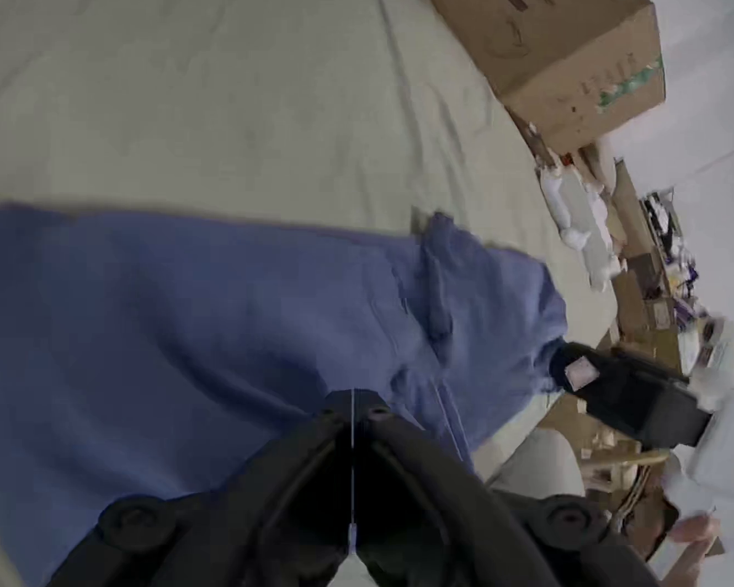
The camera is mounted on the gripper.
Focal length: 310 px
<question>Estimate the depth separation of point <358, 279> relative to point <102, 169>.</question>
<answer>About 2.9 in</answer>
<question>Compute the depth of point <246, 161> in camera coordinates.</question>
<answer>About 5.8 in</answer>
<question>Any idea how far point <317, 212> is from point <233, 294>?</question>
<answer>About 2.7 in</answer>
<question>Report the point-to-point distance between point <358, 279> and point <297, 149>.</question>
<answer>About 3.4 in</answer>
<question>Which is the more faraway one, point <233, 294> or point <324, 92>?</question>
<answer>Point <324, 92></answer>
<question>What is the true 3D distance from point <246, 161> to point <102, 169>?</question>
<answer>About 3.0 in</answer>
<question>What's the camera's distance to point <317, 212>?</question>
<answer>About 6.6 in</answer>
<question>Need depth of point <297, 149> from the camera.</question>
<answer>About 6.7 in</answer>
